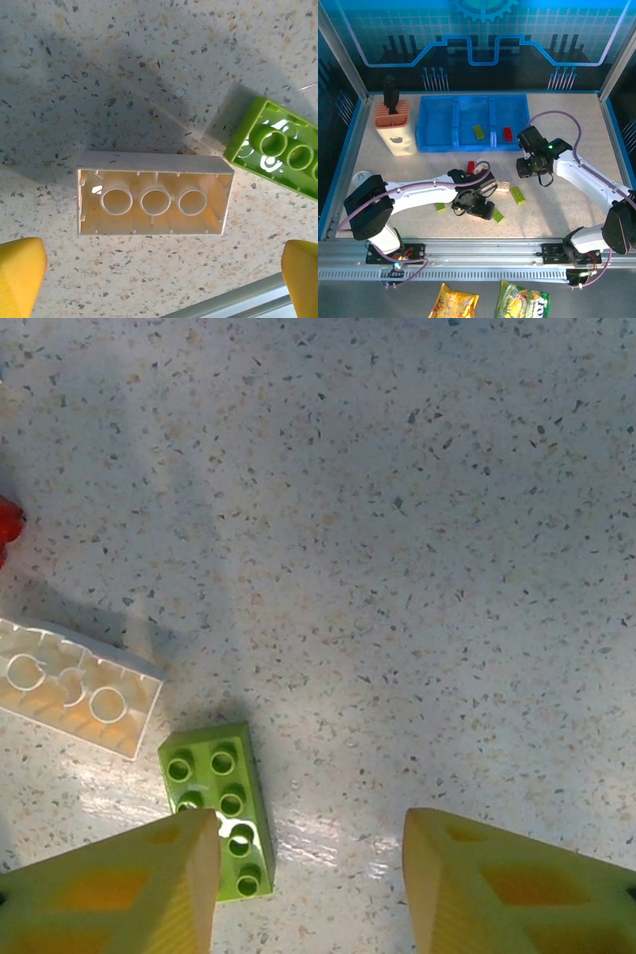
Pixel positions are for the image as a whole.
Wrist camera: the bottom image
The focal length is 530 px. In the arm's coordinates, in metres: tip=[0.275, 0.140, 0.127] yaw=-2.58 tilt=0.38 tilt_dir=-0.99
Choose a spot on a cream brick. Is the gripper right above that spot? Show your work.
Cream brick: at (67, 687)
Where the gripper would land: (311, 702)
Gap right in the picture ≈ -0.087 m
Gap up in the picture ≈ 0.011 m
Picture right, in the arm's axes = (cos(yaw), sin(yaw)) = (cos(-2.58), sin(-2.58)) = (-0.846, -0.533)
Picture up, in the arm's axes = (-sin(yaw), cos(yaw)) = (0.533, -0.846)
Move = gap right · picture right + gap up · picture up = -0.087 · (-0.846, -0.533) + 0.011 · (0.533, -0.846) = (0.079, 0.037) m
New position = tip + move = (0.275, 0.140) + (0.079, 0.037) = (0.354, 0.177) m
Distance to move = √(0.079² + 0.037²) = 0.087 m
Lined up (within 0.02 m)? 0.087 ≥ 0.02, so no
